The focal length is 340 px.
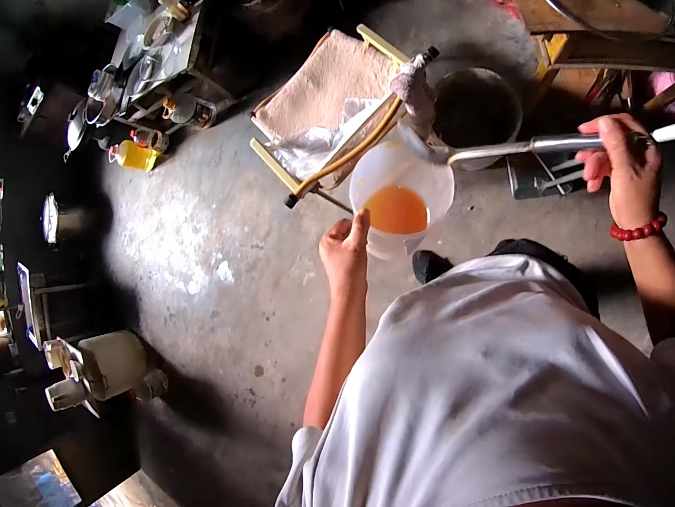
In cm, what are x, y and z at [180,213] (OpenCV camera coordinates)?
(-96.4, -21.9, 188.1)

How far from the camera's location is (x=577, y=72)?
37.79 inches

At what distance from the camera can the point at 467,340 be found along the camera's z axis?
0.25 meters

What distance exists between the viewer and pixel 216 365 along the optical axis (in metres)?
1.88

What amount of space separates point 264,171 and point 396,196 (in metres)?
1.08

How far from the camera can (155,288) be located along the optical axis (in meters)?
2.04

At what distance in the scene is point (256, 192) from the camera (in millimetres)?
1623

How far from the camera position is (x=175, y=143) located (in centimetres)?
178.8

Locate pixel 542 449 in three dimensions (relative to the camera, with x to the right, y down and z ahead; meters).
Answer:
(0.101, 0.110, 0.136)

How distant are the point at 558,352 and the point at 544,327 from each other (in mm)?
27

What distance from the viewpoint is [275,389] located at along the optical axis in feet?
5.75

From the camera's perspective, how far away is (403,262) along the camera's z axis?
135.7 centimetres

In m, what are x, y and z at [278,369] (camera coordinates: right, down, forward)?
(-0.334, 0.597, 1.695)

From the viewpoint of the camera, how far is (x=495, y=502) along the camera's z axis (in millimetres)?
120

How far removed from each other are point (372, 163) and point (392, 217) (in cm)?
20.2
